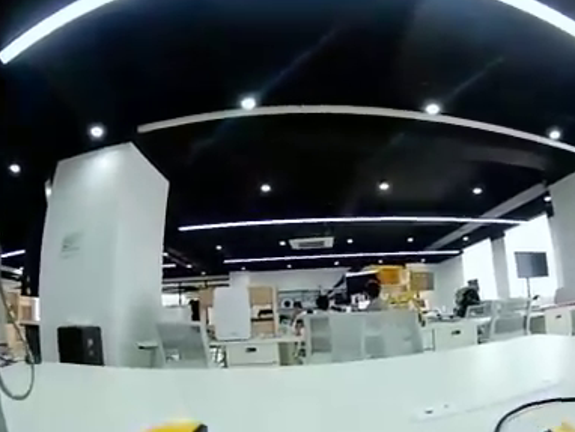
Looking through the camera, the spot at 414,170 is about 164.4 inches away.
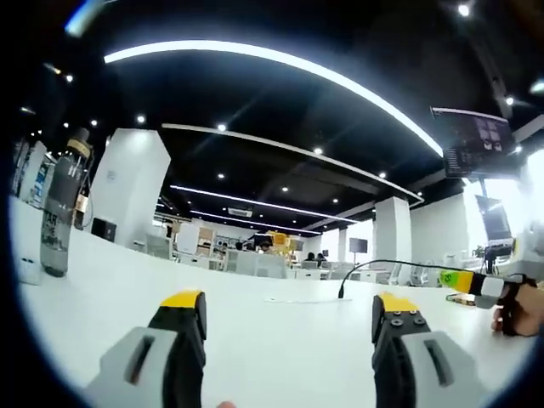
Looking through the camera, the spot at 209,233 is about 116.3 inches away.
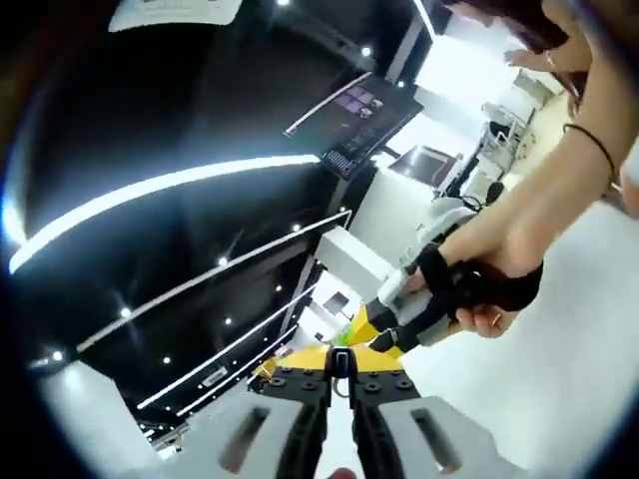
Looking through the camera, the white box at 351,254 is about 179.0 inches away.
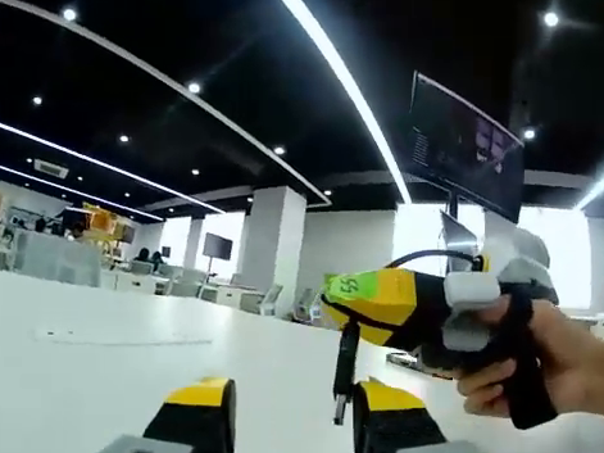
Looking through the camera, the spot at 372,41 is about 77.0 inches away.
